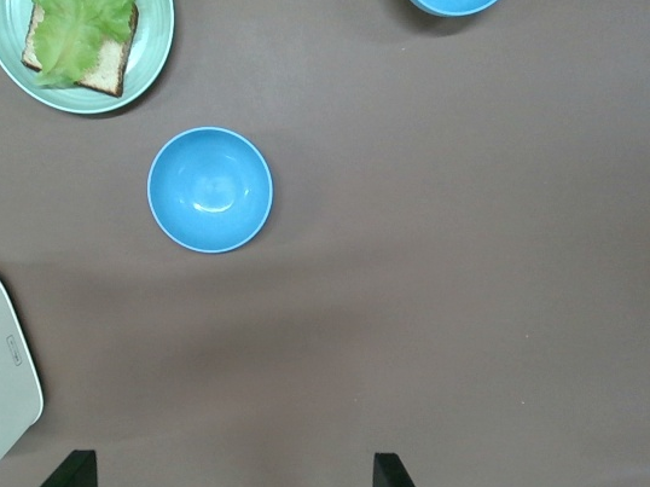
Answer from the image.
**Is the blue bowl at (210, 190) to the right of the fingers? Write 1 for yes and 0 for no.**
0

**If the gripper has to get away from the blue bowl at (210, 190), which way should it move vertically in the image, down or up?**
Down.

